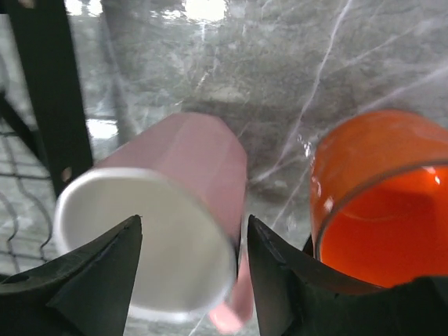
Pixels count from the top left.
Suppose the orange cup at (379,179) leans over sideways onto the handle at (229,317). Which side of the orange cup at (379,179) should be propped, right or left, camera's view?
left
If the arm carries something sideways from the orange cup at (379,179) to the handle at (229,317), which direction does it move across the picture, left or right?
left
